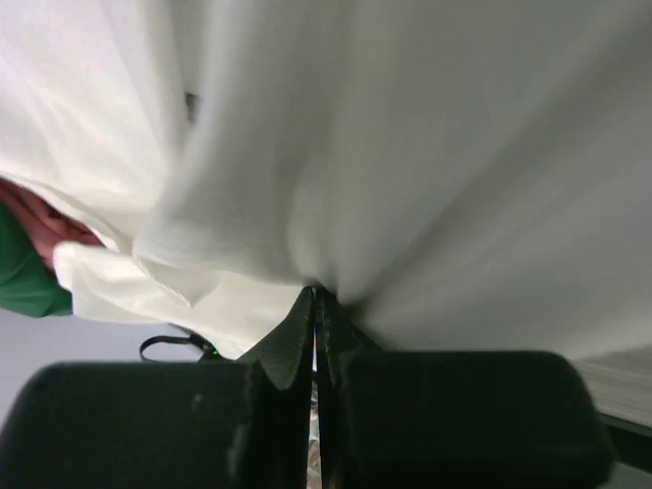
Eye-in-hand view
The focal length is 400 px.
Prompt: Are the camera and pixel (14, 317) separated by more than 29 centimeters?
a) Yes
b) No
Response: a

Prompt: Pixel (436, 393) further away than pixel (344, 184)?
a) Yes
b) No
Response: b

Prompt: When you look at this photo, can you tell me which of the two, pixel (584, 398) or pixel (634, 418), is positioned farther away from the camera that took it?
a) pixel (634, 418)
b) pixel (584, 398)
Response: a

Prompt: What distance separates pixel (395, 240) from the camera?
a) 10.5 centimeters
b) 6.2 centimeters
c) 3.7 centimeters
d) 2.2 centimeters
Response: a

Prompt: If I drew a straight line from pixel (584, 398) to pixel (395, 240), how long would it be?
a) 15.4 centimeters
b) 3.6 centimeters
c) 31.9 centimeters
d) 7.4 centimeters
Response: d

